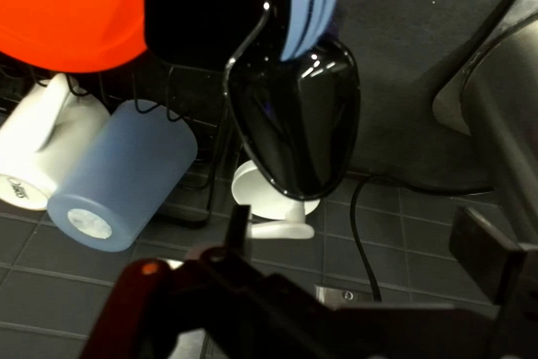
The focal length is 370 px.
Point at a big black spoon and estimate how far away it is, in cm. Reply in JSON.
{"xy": [297, 130], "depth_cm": 14.2}
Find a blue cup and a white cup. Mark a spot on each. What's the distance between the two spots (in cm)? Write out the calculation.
Blue cup: pixel (123, 174), depth: about 29.8 cm
White cup: pixel (35, 149), depth: about 29.1 cm
Offset across the image: about 7.0 cm
Depth offset = 29.8 - 29.1 = 0.7 cm
Distance = sqrt(offset across the image^2 + depth offset^2) = sqrt(7.0^2 + 0.7^2) = 7.0 cm
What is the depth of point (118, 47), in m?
0.26
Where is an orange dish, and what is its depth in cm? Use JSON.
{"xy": [60, 35], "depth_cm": 25.2}
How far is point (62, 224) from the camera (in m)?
0.29
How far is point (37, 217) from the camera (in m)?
0.35
